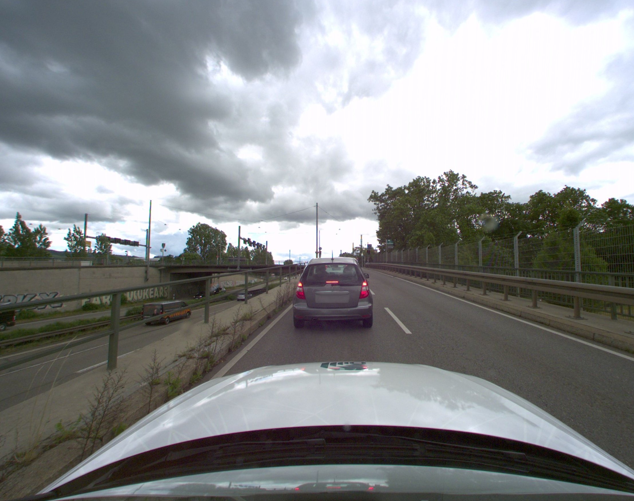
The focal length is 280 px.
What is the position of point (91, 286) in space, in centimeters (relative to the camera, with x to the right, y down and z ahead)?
(-3098, 504, 4143)

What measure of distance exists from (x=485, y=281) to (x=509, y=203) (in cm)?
5223

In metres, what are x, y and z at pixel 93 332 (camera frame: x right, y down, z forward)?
(-16.92, 6.24, 22.73)

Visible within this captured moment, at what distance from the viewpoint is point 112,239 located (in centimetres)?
6935

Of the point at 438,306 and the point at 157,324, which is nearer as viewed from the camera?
the point at 438,306

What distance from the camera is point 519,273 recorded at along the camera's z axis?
8.82 meters

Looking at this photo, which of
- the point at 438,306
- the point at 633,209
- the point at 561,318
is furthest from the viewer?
the point at 633,209

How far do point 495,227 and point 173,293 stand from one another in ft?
230

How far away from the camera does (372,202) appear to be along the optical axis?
141 feet

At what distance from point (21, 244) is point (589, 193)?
106 meters

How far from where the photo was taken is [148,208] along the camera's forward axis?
53144 mm

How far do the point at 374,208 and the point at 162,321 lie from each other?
3177 centimetres

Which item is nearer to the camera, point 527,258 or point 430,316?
point 430,316

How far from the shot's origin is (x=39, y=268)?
34.6 metres

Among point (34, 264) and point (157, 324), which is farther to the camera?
point (34, 264)

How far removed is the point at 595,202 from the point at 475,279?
67294 millimetres

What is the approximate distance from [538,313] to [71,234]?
2639 inches

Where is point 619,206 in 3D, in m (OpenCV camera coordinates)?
(58.43, -8.46, 48.75)

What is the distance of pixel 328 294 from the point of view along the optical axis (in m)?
5.94

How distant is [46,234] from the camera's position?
4718 centimetres

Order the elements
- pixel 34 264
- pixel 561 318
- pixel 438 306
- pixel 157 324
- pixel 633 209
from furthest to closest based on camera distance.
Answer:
pixel 633 209 > pixel 34 264 > pixel 157 324 > pixel 438 306 > pixel 561 318

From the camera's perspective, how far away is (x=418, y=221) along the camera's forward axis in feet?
127

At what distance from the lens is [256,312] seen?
23.4ft
